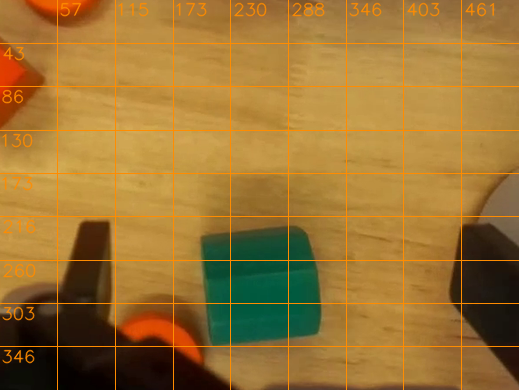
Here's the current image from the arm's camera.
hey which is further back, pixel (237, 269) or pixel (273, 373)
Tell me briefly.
Between pixel (237, 269) and pixel (273, 373), the more distant from the lens is pixel (273, 373).
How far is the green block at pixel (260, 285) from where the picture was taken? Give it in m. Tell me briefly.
In this image, the depth of the green block at pixel (260, 285) is roughly 0.220m.
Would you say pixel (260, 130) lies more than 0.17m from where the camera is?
yes
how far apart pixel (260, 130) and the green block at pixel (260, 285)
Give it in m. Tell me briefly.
The distance separating pixel (260, 130) and the green block at pixel (260, 285) is roughly 0.064m.
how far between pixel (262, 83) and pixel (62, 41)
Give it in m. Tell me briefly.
Measured in 3D, the distance from pixel (262, 83) to pixel (62, 41) is 0.079m.
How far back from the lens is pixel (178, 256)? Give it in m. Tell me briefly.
Along the camera's viewing axis, pixel (178, 256) is 0.252m out.
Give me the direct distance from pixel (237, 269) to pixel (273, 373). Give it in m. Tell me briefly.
The direct distance between pixel (237, 269) and pixel (273, 373) works out to 0.063m.
